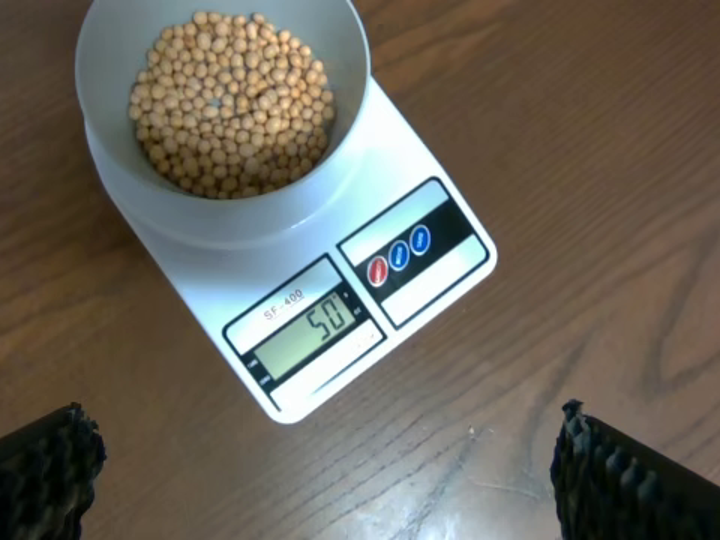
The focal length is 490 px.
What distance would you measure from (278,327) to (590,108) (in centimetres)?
23.4

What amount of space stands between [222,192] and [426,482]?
7.27 inches

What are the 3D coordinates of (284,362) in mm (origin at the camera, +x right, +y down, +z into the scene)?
(-39, 47, 245)

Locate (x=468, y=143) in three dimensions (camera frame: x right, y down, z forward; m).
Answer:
(0.064, -0.076, 0.295)

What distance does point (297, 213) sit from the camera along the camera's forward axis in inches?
9.20

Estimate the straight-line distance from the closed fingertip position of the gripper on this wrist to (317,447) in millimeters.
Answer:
175

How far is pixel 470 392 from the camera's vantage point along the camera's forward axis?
0.274 m

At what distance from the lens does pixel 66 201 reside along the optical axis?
0.845 ft

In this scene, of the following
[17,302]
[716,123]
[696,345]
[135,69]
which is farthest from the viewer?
[716,123]

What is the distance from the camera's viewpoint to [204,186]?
22.3 centimetres

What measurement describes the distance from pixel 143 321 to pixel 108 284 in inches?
1.10

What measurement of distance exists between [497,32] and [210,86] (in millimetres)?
188

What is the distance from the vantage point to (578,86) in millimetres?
311

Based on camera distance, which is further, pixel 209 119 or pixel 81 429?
pixel 209 119

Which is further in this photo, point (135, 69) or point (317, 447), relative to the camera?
point (317, 447)

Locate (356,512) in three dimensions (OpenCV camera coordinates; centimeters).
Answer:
(-0.2, 12.8, 25.6)

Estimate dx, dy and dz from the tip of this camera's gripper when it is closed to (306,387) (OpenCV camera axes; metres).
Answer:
(-0.021, 0.026, 0.151)

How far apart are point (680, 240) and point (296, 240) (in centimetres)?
23.3

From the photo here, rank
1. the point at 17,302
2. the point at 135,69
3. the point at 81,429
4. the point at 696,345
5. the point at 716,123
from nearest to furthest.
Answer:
1. the point at 81,429
2. the point at 135,69
3. the point at 17,302
4. the point at 696,345
5. the point at 716,123

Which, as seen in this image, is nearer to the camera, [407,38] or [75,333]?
[75,333]

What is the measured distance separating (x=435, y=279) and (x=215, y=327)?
11.7 centimetres

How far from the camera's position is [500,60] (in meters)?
0.306

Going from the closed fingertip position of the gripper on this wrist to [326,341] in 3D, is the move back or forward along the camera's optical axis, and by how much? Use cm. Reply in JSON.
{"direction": "forward", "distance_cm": 15.5}

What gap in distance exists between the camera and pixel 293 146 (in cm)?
23.2

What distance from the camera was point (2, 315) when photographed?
0.245 m

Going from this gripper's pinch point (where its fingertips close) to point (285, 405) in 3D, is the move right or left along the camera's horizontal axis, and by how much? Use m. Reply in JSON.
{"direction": "left", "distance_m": 0.031}

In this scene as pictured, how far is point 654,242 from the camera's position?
30.3 cm
